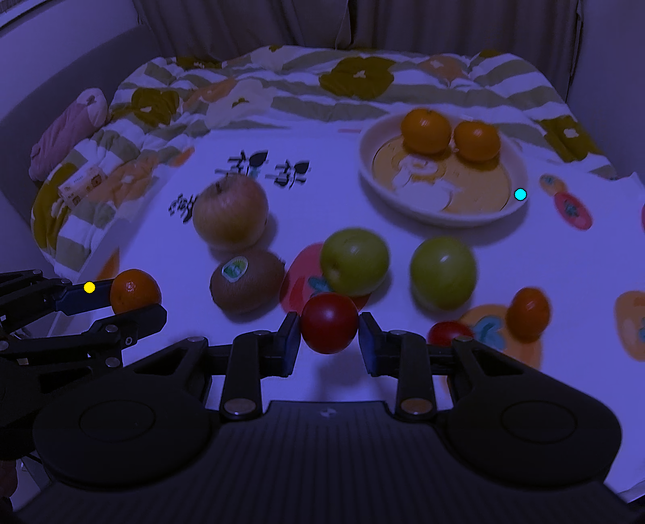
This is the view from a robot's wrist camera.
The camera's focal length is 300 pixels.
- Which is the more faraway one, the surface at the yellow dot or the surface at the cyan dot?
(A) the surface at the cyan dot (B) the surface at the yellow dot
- (A)
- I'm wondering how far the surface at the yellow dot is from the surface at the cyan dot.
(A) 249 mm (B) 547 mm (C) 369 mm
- (C)
